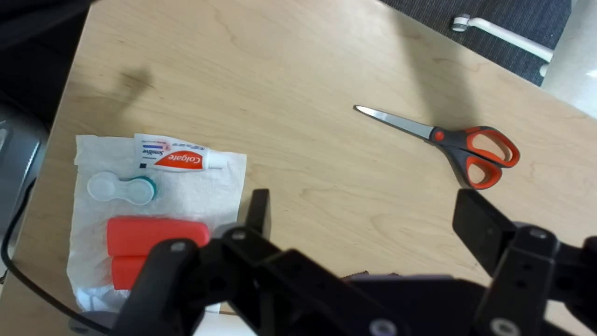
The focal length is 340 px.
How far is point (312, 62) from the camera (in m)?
0.372
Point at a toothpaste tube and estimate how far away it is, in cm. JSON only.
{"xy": [169, 154], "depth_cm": 37.2}
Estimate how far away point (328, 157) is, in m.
0.399
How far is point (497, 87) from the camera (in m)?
0.405
